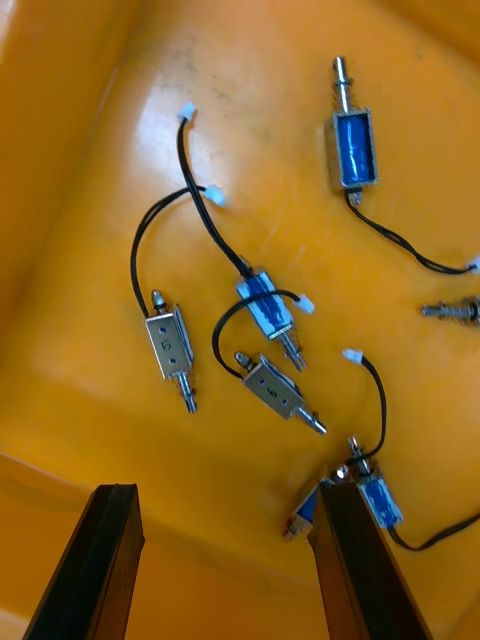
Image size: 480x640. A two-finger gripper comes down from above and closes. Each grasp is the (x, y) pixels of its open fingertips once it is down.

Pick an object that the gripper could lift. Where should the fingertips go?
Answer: [[301, 143], [389, 127]]

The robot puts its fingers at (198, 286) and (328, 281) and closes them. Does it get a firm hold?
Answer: Yes

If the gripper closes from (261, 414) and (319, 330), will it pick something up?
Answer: Yes

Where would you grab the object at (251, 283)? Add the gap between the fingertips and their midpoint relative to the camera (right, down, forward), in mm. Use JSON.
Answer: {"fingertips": [[186, 279], [343, 320]], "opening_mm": 76, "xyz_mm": [16, -5, 181]}

